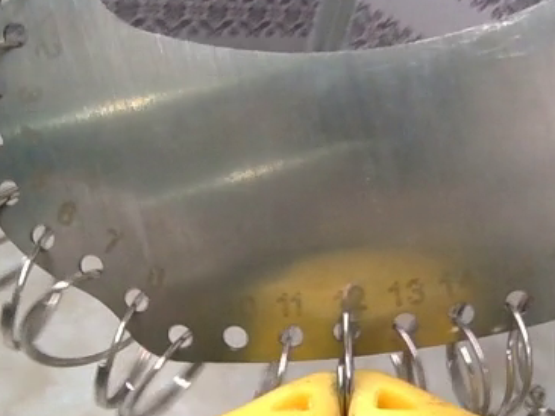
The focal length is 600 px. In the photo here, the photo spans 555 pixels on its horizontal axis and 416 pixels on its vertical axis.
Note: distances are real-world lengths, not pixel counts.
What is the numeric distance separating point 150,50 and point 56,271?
4.2 centimetres

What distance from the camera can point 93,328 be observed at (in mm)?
402

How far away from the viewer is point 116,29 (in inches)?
4.04

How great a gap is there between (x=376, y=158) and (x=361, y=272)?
0.065 feet

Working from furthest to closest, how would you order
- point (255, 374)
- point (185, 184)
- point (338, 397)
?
1. point (255, 374)
2. point (185, 184)
3. point (338, 397)

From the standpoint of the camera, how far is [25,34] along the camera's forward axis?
105 mm

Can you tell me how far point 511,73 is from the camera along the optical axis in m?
0.09

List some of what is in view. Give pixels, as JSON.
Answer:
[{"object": "keyring", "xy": [346, 354]}]

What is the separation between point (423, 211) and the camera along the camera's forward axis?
0.10m

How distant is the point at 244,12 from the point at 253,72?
729mm

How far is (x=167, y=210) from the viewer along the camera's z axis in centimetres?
10.4

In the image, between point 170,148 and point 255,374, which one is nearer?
point 170,148

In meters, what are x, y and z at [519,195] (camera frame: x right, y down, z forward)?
(0.041, -0.002, 0.097)

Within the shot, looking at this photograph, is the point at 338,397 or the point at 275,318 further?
the point at 275,318

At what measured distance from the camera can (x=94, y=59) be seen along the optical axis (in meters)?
0.10

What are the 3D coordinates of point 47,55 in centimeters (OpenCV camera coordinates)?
(-3.9, -2.6, 10.5)

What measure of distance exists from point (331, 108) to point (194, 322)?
0.04 metres

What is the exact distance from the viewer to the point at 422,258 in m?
0.10
